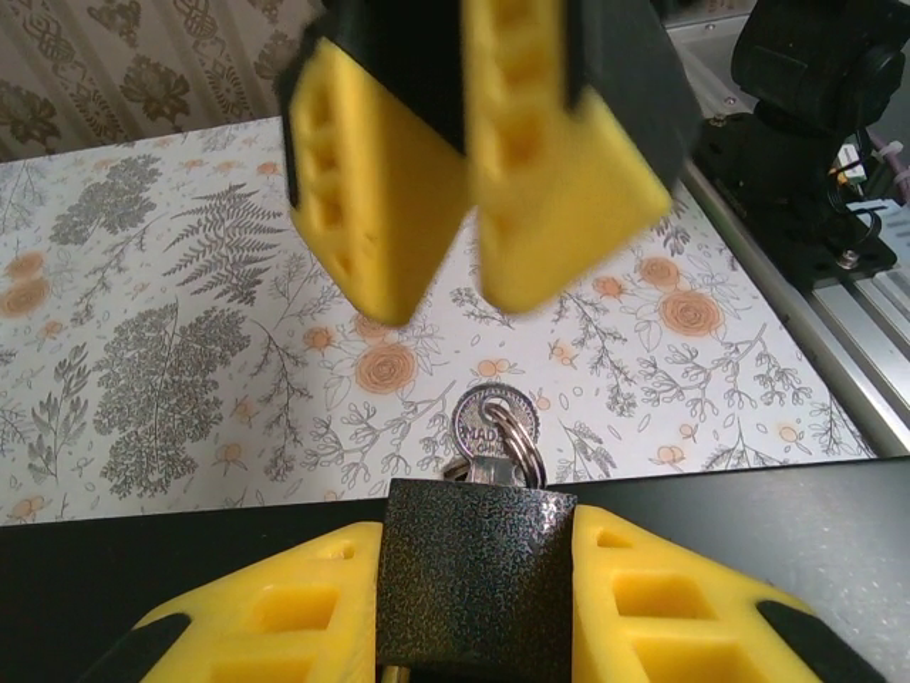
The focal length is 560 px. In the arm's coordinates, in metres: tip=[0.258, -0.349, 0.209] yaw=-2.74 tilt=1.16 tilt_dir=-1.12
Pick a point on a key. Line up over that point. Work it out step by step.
Key: pixel (494, 424)
Going straight down, the gripper lands at: (470, 545)
Offset right in the image ≈ 0.005 m
Offset up in the image ≈ 0.021 m
Image right, in the arm's axes = (cos(yaw), sin(yaw)) = (cos(-2.74), sin(-2.74)) = (-0.920, -0.391)
Image up, in the arm's axes = (-sin(yaw), cos(yaw)) = (0.391, -0.920)
Move = offset right * image right + offset up * image up = 0.005 * (-0.920, -0.391) + 0.021 * (0.391, -0.920) = (0.004, -0.021) m
New position = tip + move = (0.258, -0.349) + (0.004, -0.021) = (0.262, -0.370) m
Distance to move = sqrt(0.004^2 + (-0.021)^2) = 0.021 m
Lined up before the move (within 0.02 m)? 0.021 >= 0.02, so no
